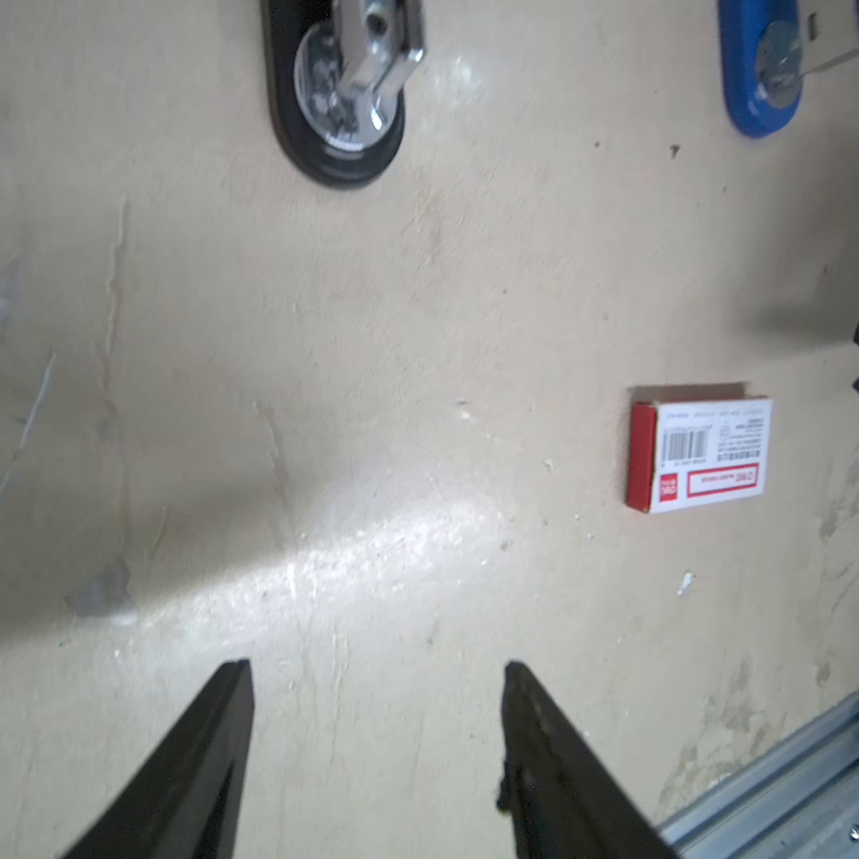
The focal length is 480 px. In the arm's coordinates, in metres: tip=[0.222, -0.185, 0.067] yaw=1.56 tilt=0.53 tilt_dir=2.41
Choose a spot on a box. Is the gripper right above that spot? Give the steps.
Box: at (698, 445)
Spot straight below the gripper: (301, 579)
Gap right in the picture ~ 0.157 m
Gap up in the picture ~ 0.032 m
Picture right, in the arm's axes = (cos(yaw), sin(yaw)) = (cos(1.56), sin(1.56)) = (0.011, 1.000)
Picture up, in the arm's axes = (-sin(yaw), cos(yaw)) = (-1.000, 0.011)
Move = gap right * picture right + gap up * picture up = 0.157 * (0.011, 1.000) + 0.032 * (-1.000, 0.011) = (-0.030, 0.157) m
Target = tip + move = (0.222, -0.185) + (-0.030, 0.157) = (0.192, -0.028) m
Distance to move = sqrt((-0.030)**2 + 0.157**2) = 0.160 m
Lined up (within 0.02 m)? 0.160 >= 0.02, so no
